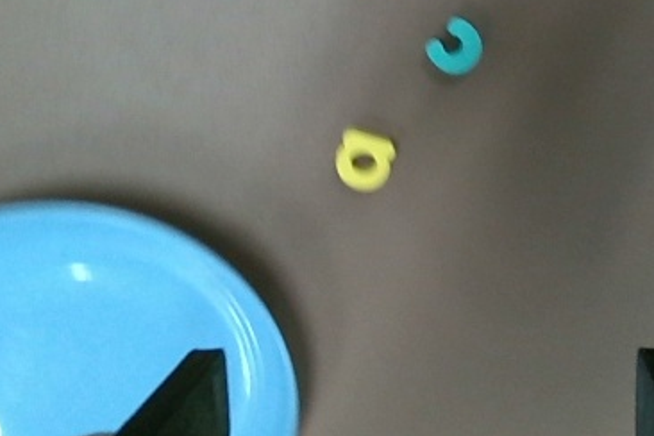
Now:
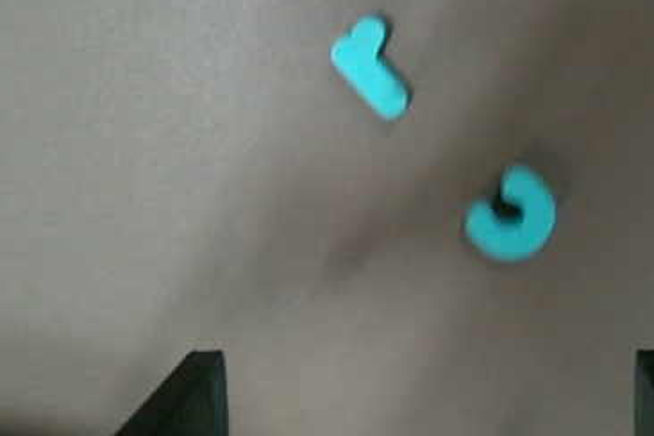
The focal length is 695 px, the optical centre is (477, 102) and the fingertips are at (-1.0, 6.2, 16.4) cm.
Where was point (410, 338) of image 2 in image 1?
[394, 119]
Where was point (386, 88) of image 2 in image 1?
out of view
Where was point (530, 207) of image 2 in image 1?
[466, 42]
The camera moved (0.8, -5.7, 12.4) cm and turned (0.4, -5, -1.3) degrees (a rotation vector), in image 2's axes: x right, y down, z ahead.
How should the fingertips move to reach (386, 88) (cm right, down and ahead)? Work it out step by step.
Match in image 1: out of view, so can't triangulate
Estimated depth ≈ 18.7 cm
Right of the camera = (x − centre x) × depth / focal length = (386 − 477) × 18.7 / 695 = -2.4 cm
Down from the camera = (y − centre y) × depth / focal length = (88 − 102) × 18.7 / 695 = -0.4 cm
Offset = (right, down, depth) − fingertips = (-2.4, -0.4, 18.7) − (-1.0, 6.2, 16.4) = (-1.4, -6.6, 2.3) cm
Would closing now pinch that exact spot? no
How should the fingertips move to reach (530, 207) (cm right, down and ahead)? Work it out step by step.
Match in image 1: (466, 42)
Lens distortion: small
Corrected for the turn = (466, 42) rotated by (-0.4, 5, 1.3) degrees = (528, 47)
Shift in y = 47 − 207 = -160 px
Pixels from centre = 47 − 102 = -55 px
Depth = (focal length × move down − pixels from centre × move ahead) / shift = (695 × (-5.7) − (-55) × 12.4) / (-160) = (-3961.5 − (-682)) / (-160) = -3279.5 / (-160) = 20.5 cm
Right of the camera = (x − centre x) × depth / focal length = (530 − 477) × 20.5 / 695 = 1.6 cm
Down from the camera = (y − centre y) × depth / focal length = (207 − 102) × 20.5 / 695 = 3.1 cm
Offset = (right, down, depth) − fingertips = (1.6, 3.1, 20.5) − (-1.0, 6.2, 16.4) = (2.6, -3.1, 4.1) cm
Would closing now pinch that exact spot? no
